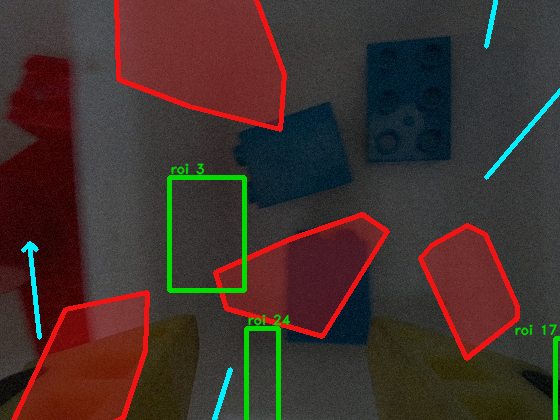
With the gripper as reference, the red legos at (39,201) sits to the left.
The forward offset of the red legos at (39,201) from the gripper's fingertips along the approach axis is 46 millimetres.
